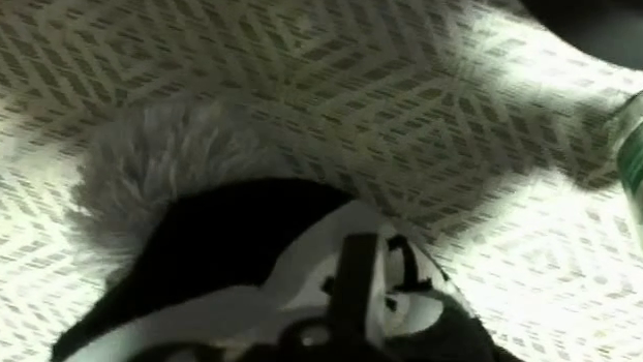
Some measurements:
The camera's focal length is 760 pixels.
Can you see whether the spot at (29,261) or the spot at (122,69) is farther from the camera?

the spot at (29,261)

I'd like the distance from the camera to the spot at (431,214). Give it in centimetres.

The depth is 32.3 cm.

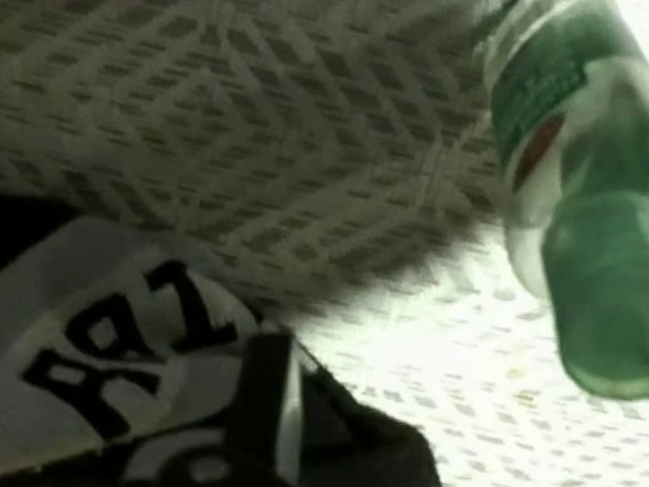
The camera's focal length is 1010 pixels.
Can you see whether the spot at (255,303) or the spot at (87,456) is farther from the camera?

the spot at (255,303)

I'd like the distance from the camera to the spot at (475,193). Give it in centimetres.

The depth is 26.4 cm.

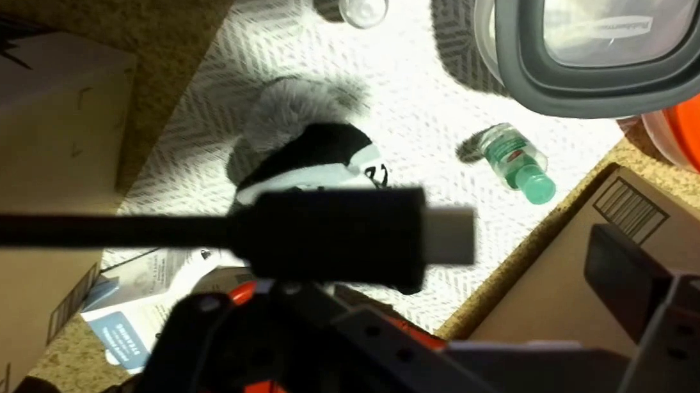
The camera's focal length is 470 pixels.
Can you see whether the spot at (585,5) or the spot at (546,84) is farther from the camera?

the spot at (585,5)

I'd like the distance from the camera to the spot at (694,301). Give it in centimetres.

The depth is 10.6 cm.

